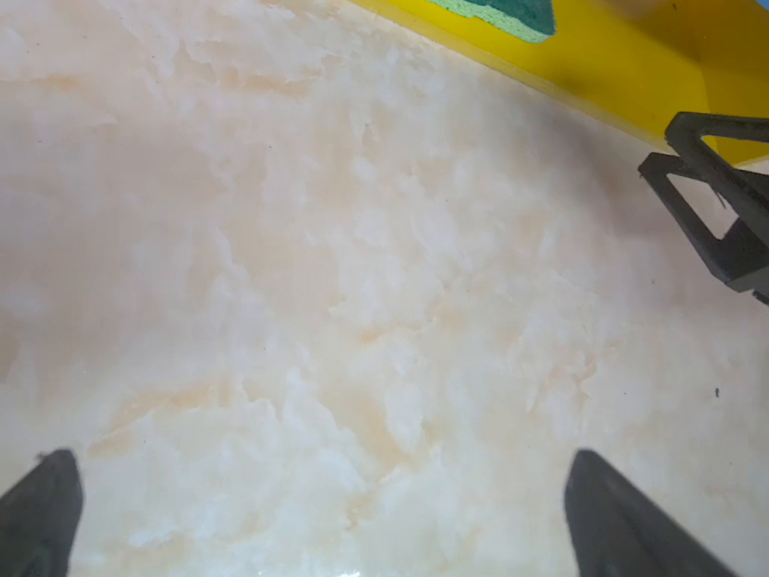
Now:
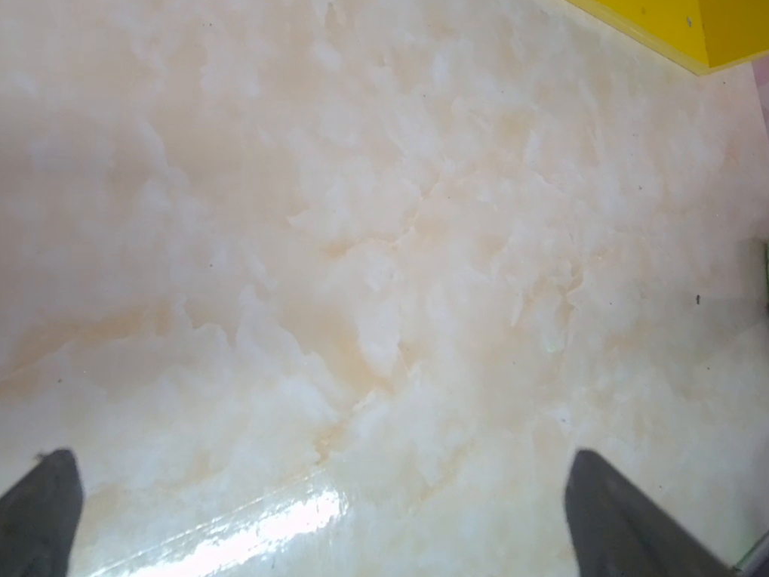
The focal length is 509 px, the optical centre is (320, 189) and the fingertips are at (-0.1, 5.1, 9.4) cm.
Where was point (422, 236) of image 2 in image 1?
[443, 326]
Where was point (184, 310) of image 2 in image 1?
[242, 386]
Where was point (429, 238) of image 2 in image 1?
[450, 327]
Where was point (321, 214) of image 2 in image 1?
[356, 304]
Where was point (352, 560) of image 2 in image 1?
out of view
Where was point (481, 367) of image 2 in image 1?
[498, 448]
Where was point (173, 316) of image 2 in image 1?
[233, 390]
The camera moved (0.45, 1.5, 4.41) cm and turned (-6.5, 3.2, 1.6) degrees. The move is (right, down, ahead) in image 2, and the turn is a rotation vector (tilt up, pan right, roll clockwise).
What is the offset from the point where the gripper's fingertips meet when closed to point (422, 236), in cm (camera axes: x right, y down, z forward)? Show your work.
Match in image 1: (443, 326)
Lens distortion: small, but non-square pixels can throw off triangulation
Depth ≈ 25.4 cm
Right of the camera = (x - centre x) × depth / focal length = (422 - 320) × 25.4 / 509 = 5.1 cm
Down from the camera = (y - centre y) × depth / focal length = (236 - 189) × 25.4 / 509 = 2.3 cm
From the fingertips = (right, down, depth) - fingertips = (5.1, 2.3, 25.4) - (-0.1, 5.1, 9.4) = (5.2, -2.8, 16.0) cm
If I closed now, would that point be between the fingertips? no
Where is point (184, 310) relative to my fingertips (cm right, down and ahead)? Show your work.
Match in image 1: (242, 386)
Lens distortion: small
With the camera's turn undone = (242, 386) rotated by (6.5, -3.2, -1.6) degrees = (221, 326)
Shift in x = 221 - 184 = 37 px
Pixels from centre = 221 - 320 = -99 px
Depth = (focal length × move right - pixels from centre × move ahead) / shift = (509 × 0.45 - (-99) × 4.41) / 37 = (229.05 - (-436.59)) / 37 = 665.64 / 37 = 18.0 cm
Right of the camera ≈ -4.8 cm
Down from the camera ≈ 4.0 cm
From the fingertips = (right, down, depth) - fingertips = (-4.8, 4.0, 18.0) - (-0.1, 5.1, 9.4) = (-4.7, -1.1, 8.6) cm
If I closed now, would that point be between the fingertips? no
